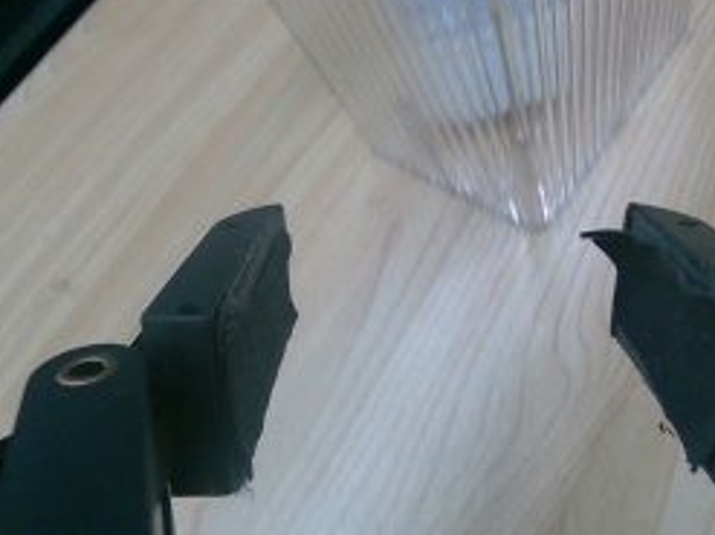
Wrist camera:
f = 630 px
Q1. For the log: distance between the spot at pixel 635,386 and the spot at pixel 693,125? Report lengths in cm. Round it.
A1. 9 cm

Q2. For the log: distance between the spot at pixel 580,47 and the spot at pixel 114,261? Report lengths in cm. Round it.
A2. 20 cm

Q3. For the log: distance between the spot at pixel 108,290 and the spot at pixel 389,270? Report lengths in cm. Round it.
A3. 12 cm

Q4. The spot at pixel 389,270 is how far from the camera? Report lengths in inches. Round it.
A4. 9 in

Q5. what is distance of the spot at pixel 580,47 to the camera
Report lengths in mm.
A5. 159 mm

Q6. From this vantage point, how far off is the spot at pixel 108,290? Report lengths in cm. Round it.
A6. 26 cm

